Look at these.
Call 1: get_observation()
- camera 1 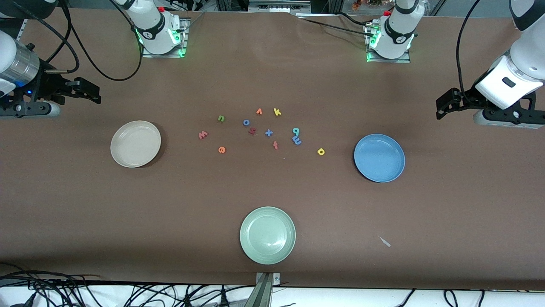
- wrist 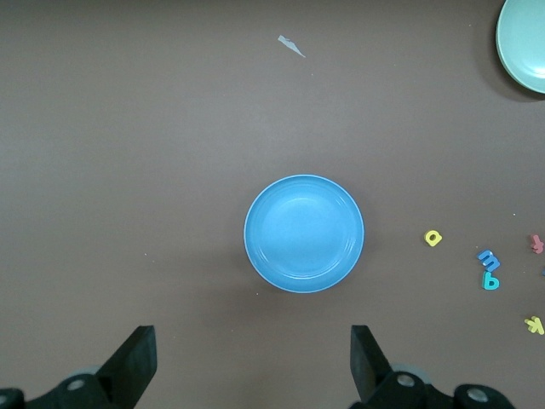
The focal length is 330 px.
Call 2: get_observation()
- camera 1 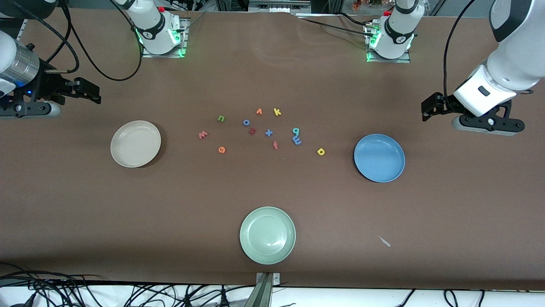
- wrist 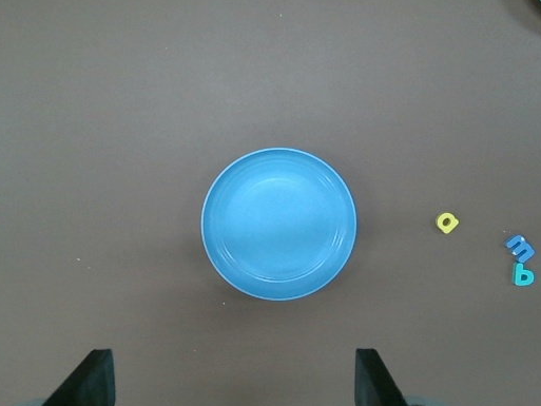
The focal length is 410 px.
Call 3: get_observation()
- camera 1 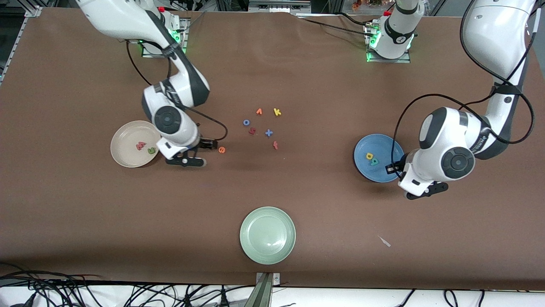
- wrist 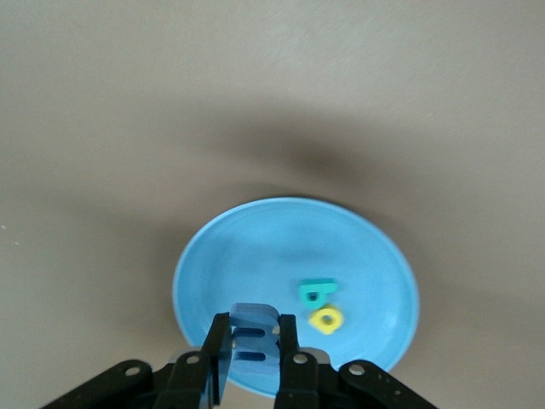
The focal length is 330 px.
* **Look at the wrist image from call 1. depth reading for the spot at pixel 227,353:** 585 millimeters
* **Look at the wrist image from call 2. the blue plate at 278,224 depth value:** 536 millimeters
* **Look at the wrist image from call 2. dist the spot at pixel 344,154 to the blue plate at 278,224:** 124 millimeters
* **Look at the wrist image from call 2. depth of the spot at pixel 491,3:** 513 millimeters
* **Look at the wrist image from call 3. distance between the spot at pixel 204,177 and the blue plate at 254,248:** 70 millimeters
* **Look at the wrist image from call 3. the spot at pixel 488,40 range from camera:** 208 millimeters
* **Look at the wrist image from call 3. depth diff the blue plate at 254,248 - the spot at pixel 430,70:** 54 millimeters
